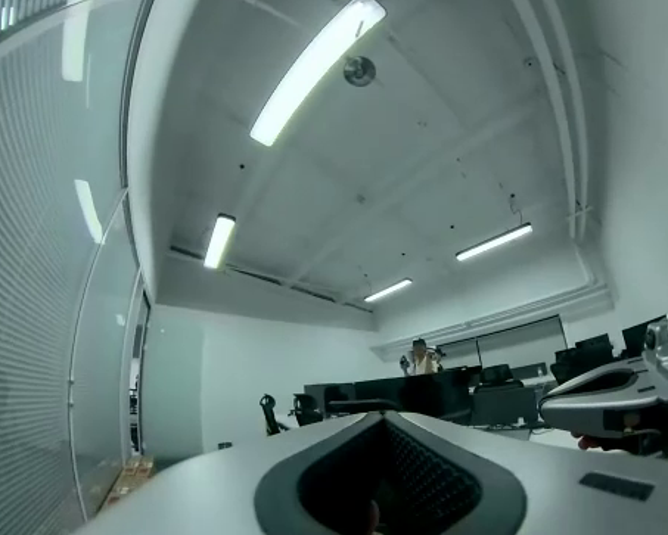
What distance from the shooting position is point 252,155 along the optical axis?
269.7 cm

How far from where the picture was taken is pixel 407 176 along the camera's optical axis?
8.832 feet

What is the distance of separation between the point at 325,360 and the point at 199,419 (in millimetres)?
2842

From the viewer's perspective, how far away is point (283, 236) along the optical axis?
3974mm

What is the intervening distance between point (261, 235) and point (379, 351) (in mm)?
4398

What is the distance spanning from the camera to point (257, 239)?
4031 millimetres

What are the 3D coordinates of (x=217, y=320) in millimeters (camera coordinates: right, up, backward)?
(-2210, -931, -3988)

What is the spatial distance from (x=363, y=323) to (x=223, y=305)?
373.7 centimetres

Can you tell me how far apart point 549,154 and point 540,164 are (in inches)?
7.60

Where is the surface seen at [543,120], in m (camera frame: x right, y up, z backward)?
(2.217, 1.813, -1.649)

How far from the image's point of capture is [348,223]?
139.88 inches

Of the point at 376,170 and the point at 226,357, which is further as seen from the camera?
the point at 226,357

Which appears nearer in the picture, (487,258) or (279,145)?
(279,145)

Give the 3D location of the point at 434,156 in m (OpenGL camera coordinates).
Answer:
(1.133, 1.360, -2.387)

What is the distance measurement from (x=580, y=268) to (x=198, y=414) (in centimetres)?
680.4

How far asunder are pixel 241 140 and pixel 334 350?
14.891 ft

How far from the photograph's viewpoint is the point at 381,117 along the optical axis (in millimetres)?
2153

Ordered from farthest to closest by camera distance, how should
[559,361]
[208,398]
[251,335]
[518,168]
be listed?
[251,335]
[208,398]
[518,168]
[559,361]

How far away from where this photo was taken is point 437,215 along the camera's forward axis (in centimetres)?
330.4

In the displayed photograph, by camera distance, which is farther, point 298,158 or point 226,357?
point 226,357

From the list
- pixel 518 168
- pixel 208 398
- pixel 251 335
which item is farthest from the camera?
pixel 251 335

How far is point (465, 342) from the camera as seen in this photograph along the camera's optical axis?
4.242 meters

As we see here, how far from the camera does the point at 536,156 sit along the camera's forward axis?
81.37 inches
